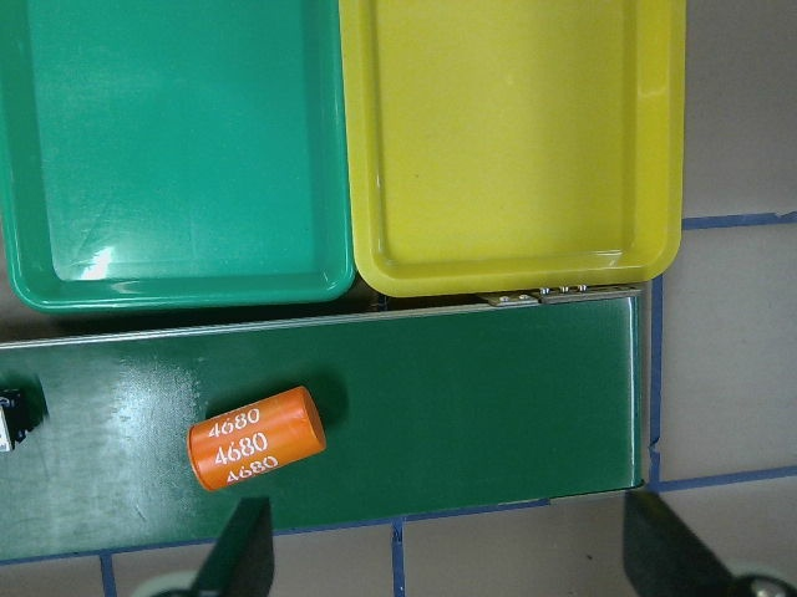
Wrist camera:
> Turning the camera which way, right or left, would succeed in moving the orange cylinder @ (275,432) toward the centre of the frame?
left
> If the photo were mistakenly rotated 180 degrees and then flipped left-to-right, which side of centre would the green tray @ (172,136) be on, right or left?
left
